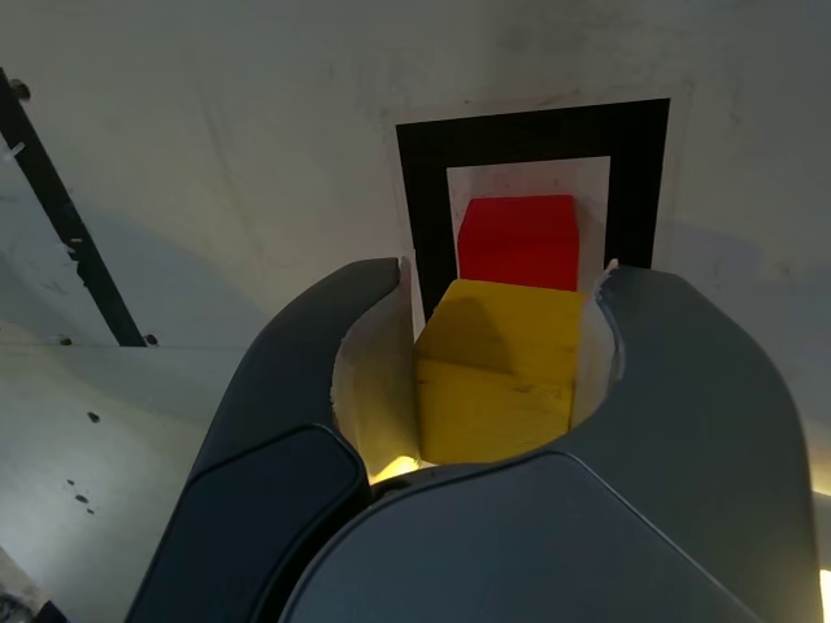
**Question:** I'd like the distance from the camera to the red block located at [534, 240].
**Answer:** 17.0 cm

